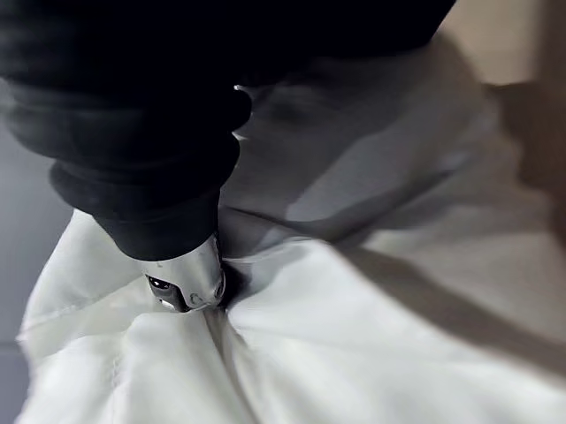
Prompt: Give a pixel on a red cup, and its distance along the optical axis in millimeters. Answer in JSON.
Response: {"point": null, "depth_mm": null}

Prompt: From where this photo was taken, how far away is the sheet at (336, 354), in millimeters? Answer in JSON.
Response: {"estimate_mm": 91}

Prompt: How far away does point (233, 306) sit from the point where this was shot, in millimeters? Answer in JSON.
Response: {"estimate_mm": 110}

